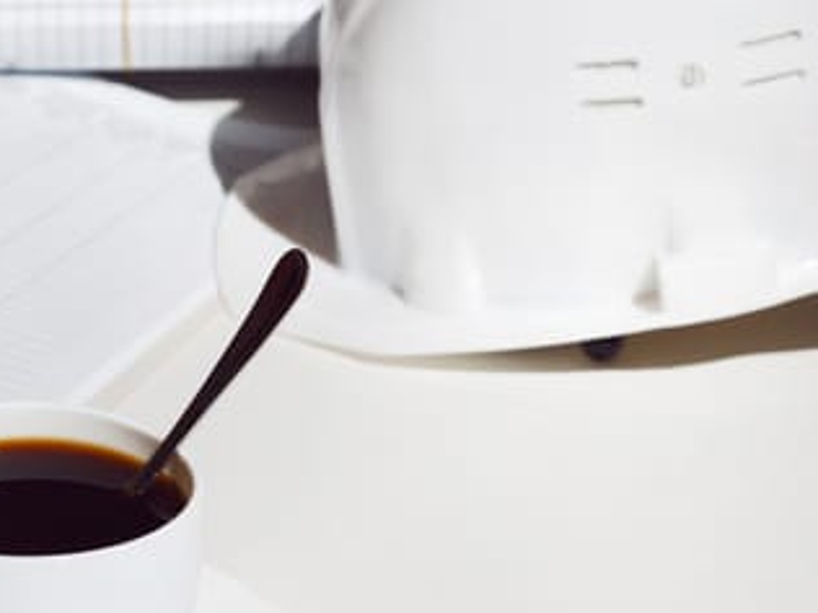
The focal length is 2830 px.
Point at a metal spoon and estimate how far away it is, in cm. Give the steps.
Location: (234, 358)
Edge pixels: (133, 495), (306, 257)
Apparent span = √((306 − 133)² + (495 − 257)²) = 294 px
Physical span ≈ 8.0 cm
Distance = focal length × physical span ÷ apparent span = 2830 × 8.0 ÷ 294 = 77.0 cm
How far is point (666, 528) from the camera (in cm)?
84.2
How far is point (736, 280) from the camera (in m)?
0.91
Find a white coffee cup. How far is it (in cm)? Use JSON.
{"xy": [6, 603], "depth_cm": 68.4}
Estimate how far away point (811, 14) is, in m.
0.88
